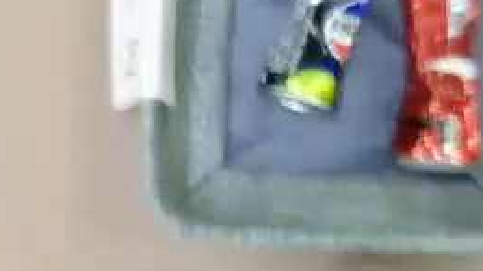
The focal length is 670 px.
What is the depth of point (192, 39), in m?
0.41
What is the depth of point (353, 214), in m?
0.41
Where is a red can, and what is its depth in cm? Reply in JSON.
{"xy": [437, 138], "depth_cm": 39.0}
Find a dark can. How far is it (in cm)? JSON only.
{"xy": [305, 75], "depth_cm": 39.6}
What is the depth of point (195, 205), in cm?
39.4
